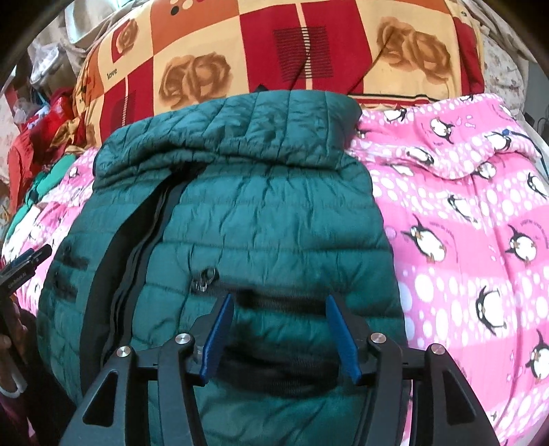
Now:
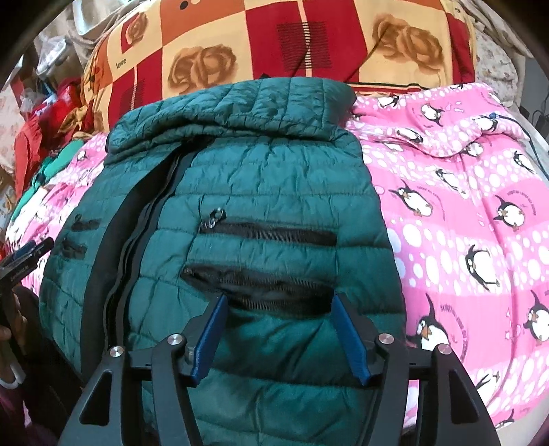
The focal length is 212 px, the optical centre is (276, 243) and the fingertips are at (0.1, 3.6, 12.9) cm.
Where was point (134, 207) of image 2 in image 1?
[121, 252]
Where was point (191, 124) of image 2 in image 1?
[179, 149]
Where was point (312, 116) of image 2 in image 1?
[316, 141]
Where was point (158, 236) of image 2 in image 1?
[147, 293]
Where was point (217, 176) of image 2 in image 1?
[208, 221]
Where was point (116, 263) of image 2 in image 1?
[108, 315]
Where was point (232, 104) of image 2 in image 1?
[224, 126]
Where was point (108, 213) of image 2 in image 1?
[96, 254]
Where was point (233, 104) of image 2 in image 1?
[225, 126]
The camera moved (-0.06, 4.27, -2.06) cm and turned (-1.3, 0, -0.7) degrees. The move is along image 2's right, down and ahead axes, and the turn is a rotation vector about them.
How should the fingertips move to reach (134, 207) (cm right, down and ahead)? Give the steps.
Same point in image 1: (121, 252)
Lens distortion: too large to triangulate
Depth by eye ≈ 19.0 cm
Right of the camera ≈ -15.3 cm
Down from the camera ≈ -3.9 cm
Offset = (right, down, depth) - fingertips = (-15.3, -3.9, 19.0) - (0.1, 3.6, 12.9) = (-15.4, -7.5, 6.1) cm
Between the fingers? no
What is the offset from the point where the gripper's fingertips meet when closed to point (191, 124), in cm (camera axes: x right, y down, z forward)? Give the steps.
Same point in image 1: (179, 149)
Lens distortion: too large to triangulate
Depth by eye ≈ 24.7 cm
Right of the camera ≈ -11.9 cm
Down from the camera ≈ -16.7 cm
Offset = (right, down, depth) - fingertips = (-11.9, -16.7, 24.7) - (0.1, 3.6, 12.9) = (-12.0, -20.3, 11.8) cm
Between the fingers? no
